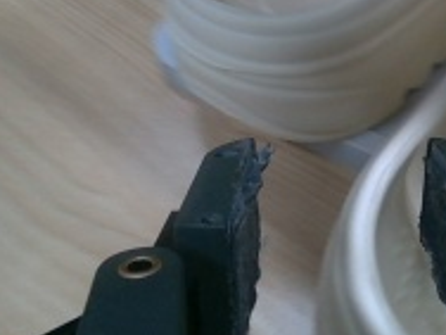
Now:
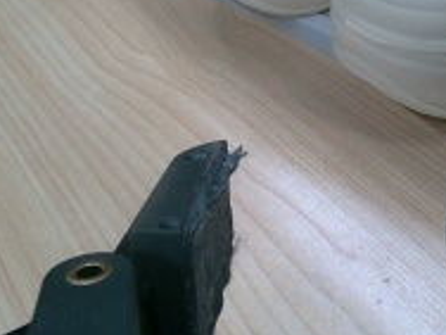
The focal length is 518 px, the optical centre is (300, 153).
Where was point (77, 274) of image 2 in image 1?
on the gripper
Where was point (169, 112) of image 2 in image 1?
hidden
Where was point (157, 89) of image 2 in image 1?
hidden
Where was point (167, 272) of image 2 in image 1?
on the gripper
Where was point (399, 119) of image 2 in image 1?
out of view
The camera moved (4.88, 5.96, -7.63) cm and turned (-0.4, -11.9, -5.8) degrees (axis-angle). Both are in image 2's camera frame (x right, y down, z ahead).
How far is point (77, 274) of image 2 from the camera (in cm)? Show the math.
Match in image 1: it moves with the camera, so can't triangulate
Depth by eye ~ 6.9 cm
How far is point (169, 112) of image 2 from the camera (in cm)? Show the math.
Match in image 1: hidden, so can't triangulate
Depth by eye ~ 23.7 cm
